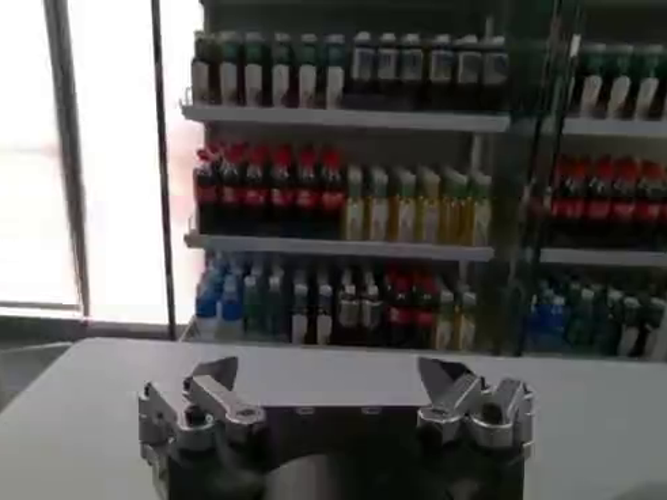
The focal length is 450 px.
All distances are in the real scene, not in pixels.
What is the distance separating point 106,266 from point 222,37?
4.165ft

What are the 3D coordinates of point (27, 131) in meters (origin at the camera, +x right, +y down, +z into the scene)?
(-1.315, -0.512, 1.835)

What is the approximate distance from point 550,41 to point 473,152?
21.65 inches

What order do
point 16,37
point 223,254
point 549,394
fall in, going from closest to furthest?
point 549,394 → point 223,254 → point 16,37

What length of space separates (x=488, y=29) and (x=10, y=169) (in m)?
1.992

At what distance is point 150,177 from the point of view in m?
1.881

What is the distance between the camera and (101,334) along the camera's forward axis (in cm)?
206.9

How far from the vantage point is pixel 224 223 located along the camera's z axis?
129.7 cm

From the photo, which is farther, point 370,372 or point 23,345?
point 23,345

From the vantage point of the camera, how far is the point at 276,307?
135.0cm

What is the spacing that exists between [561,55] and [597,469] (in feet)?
3.249

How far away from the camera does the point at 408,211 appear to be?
1293 mm

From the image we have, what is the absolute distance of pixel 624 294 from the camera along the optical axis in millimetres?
1407

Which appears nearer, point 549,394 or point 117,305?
point 549,394

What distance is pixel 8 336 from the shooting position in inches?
82.19

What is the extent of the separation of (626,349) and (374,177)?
92.9cm

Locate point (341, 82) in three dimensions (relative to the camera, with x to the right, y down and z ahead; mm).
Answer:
(19, -451, 1214)

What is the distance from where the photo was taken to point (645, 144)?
1596 millimetres

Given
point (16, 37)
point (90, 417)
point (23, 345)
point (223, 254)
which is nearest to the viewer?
point (90, 417)

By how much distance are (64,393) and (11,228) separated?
195.4 centimetres

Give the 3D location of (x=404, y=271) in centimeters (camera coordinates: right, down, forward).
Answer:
(21.7, 6.6, 142.0)

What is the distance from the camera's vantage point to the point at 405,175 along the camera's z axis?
1.295 metres

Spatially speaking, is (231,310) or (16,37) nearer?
(231,310)
